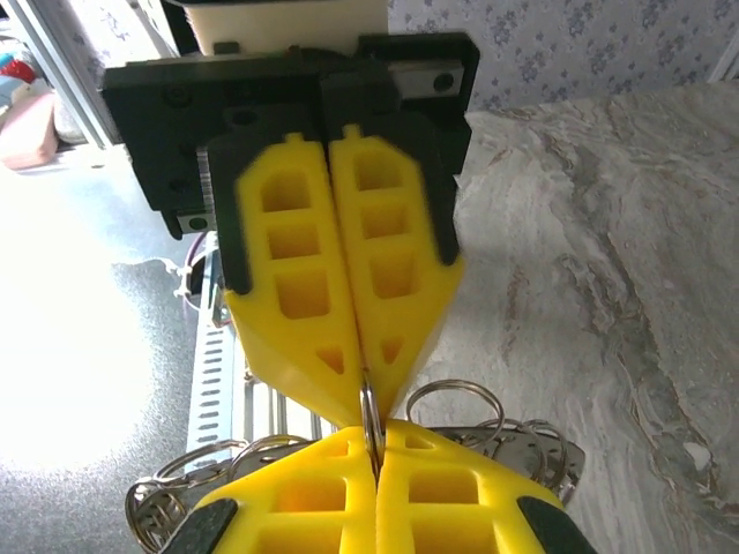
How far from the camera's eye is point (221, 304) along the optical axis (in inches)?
18.85

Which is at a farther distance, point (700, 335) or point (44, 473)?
point (700, 335)

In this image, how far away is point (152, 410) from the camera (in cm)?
41.4

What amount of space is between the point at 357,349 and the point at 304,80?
7.0 centimetres

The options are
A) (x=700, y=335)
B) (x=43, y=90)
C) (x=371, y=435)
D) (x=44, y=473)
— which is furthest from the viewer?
(x=43, y=90)

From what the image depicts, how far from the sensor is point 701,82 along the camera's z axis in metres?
0.711

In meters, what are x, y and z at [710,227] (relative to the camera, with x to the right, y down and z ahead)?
(0.394, -0.058, 0.517)

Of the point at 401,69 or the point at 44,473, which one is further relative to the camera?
the point at 44,473

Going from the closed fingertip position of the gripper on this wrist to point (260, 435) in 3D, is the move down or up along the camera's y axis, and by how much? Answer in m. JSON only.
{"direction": "down", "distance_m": 0.103}

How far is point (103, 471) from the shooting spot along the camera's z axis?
15.03 inches

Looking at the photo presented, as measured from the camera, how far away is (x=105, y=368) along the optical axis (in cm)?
44.4

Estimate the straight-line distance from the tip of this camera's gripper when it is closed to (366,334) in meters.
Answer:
0.024

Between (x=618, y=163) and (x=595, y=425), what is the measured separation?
37.7 centimetres

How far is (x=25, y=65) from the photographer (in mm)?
766

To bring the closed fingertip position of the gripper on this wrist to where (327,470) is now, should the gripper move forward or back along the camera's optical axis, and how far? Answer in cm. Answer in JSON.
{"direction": "back", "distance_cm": 2.1}

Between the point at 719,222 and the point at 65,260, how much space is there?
77.5cm

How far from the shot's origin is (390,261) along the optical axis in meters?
0.099

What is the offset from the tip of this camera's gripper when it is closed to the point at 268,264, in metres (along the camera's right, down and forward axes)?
(-0.022, -0.038, 0.001)

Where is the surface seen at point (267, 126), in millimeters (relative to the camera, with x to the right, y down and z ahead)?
(-25, -37, 109)

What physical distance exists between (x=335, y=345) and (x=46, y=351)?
49.4 cm

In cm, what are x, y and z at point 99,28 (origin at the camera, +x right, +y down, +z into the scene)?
(-34.8, -32.0, 57.3)

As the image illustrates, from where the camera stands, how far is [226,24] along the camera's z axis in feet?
0.388

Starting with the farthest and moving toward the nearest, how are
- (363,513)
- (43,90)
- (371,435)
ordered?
(43,90), (371,435), (363,513)

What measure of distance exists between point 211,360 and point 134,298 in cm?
13.0

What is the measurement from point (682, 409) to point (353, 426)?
41.3cm

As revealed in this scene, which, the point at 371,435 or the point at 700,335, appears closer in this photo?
the point at 371,435

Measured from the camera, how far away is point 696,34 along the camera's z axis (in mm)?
708
